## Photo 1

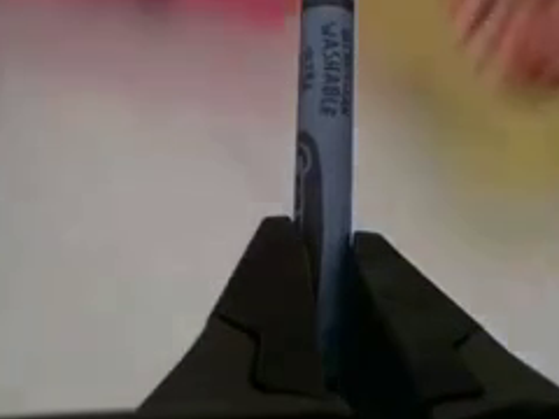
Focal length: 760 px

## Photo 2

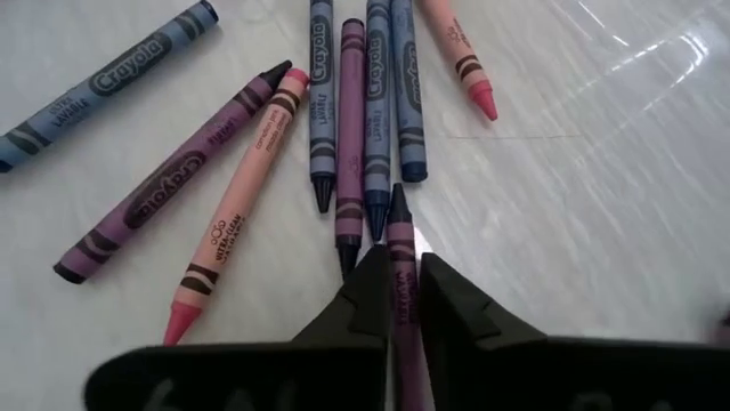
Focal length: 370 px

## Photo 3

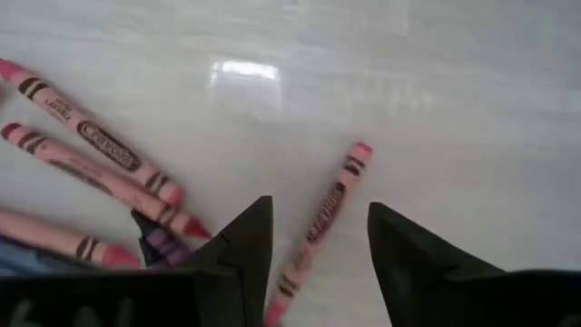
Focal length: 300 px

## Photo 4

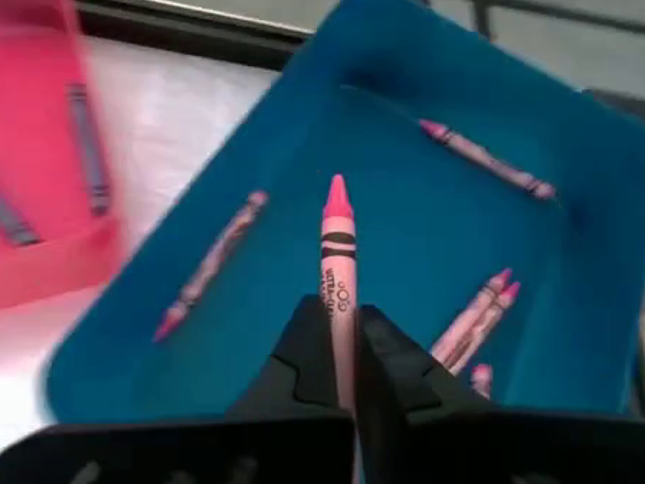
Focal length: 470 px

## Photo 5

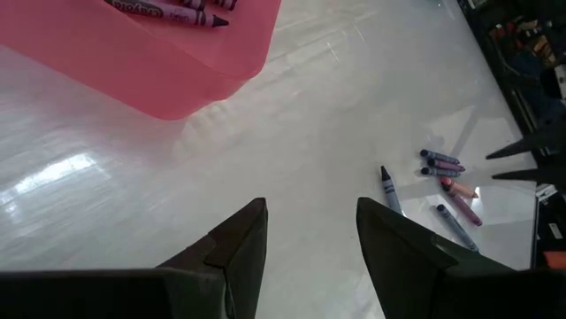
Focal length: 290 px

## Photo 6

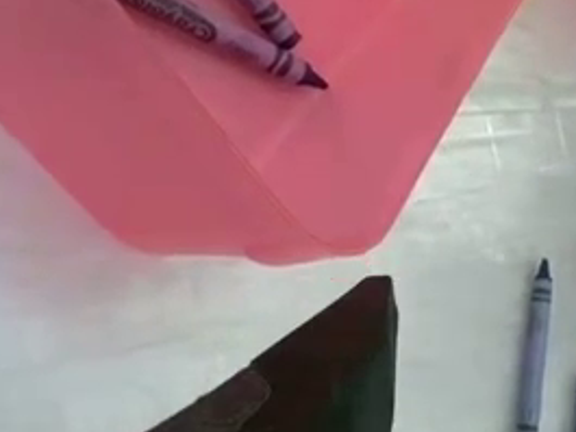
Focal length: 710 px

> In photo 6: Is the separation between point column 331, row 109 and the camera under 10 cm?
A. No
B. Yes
A.
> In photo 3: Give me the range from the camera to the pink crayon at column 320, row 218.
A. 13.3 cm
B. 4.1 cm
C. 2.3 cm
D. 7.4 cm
A.
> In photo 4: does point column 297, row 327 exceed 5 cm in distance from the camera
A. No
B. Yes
B.
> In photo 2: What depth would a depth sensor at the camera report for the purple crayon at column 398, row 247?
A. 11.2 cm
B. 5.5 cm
A.
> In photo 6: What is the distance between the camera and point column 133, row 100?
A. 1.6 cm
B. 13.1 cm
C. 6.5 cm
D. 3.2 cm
B.
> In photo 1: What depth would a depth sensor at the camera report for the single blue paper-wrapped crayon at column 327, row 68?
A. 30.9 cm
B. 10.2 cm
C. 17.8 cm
B.
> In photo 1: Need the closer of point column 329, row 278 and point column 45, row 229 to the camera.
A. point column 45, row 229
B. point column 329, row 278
B.
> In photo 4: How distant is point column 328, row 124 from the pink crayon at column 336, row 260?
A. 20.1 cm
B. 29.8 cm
A.
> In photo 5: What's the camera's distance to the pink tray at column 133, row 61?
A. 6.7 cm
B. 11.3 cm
B.
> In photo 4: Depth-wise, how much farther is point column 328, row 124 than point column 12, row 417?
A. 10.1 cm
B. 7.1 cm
A.
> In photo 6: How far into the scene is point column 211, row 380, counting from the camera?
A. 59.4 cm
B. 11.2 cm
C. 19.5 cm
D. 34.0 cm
C.
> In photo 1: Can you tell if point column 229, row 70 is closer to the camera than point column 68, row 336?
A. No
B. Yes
A.
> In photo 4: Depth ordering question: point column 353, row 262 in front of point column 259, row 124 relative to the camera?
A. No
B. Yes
B.
